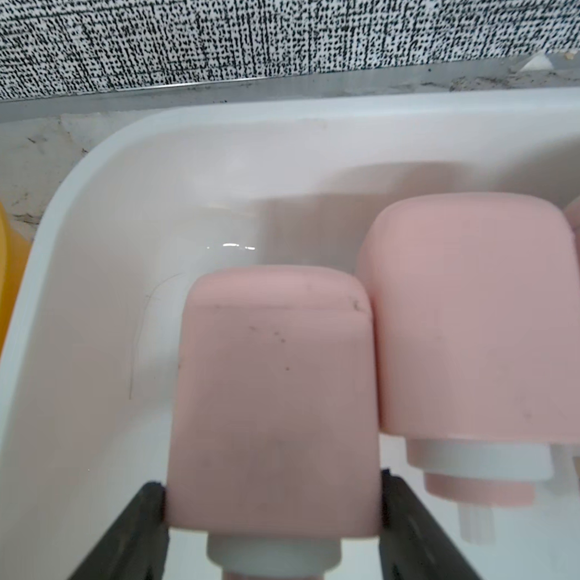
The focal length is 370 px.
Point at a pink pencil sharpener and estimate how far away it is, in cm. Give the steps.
Position in the image: (274, 409)
Edges: (171, 437), (379, 434)
Size in pixels = sqrt((379 - 171)**2 + (437 - 434)**2) = 208 px
Actual size ~ 4.9 cm
Depth = focal length * actual size / size in pixels = 370 * 4.9 / 208 = 8.7 cm
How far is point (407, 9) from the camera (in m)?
0.21
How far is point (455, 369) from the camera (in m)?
0.09
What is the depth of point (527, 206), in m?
0.10
